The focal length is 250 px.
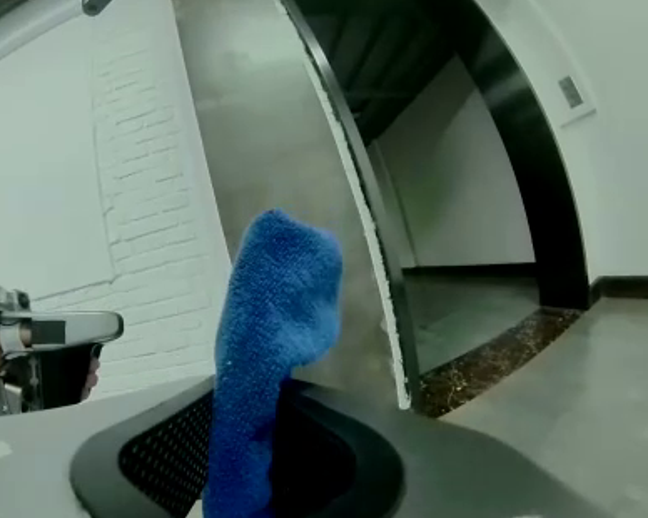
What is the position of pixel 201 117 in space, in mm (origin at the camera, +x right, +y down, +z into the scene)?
(-329, -413, 606)

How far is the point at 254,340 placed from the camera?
0.275ft

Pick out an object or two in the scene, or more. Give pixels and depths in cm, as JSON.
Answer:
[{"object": "blue cloth", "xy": [274, 325], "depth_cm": 8.8}]

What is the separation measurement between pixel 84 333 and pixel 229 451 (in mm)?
157

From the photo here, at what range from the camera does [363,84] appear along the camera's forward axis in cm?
290.5

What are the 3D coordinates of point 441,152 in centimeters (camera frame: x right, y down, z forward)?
(162.8, -138.3, 330.1)

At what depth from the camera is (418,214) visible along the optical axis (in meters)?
4.136

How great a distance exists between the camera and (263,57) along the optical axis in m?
0.670

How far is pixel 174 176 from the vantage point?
0.779 metres

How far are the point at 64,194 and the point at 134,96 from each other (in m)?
0.510

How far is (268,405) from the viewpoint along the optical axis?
83 mm

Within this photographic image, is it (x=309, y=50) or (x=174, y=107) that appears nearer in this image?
(x=174, y=107)

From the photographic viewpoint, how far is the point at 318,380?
0.677 meters

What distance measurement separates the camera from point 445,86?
2810 mm

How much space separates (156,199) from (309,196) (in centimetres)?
56.5

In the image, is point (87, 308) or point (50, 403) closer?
point (50, 403)

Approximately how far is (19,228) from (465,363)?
242.1 centimetres

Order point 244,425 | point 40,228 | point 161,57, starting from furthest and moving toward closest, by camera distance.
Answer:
1. point 161,57
2. point 40,228
3. point 244,425
